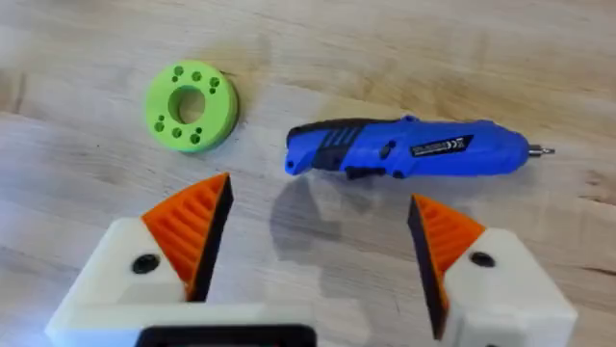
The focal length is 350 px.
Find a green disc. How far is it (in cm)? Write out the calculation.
Location: (189, 76)
Opposite edges: (145, 106), (236, 106)
Size in pixels = 236 − 145 = 91 px
Actual size ≈ 9.0 cm
Depth = focal length × actual size / size in pixels = 350 × 9.0 / 91 = 34.6 cm
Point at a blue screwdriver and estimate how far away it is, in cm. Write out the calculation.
Location: (405, 147)
Opposite edges: (287, 149), (532, 144)
Size in pixels = √((532 − 287)² + (149 − 144)²) = 245 px
Actual size ≈ 20.2 cm
Depth = focal length × actual size / size in pixels = 350 × 20.2 / 245 = 28.9 cm
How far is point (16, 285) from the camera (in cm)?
36.8
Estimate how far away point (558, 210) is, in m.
0.31
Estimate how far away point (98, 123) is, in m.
0.37
